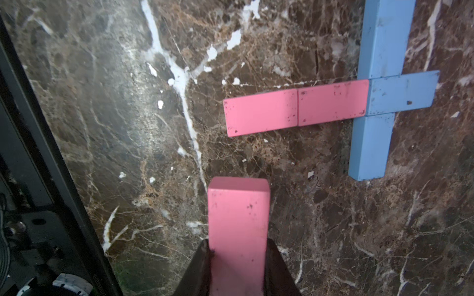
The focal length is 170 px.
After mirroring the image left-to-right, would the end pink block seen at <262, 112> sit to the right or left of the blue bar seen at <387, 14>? right
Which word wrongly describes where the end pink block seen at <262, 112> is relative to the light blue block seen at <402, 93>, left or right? right
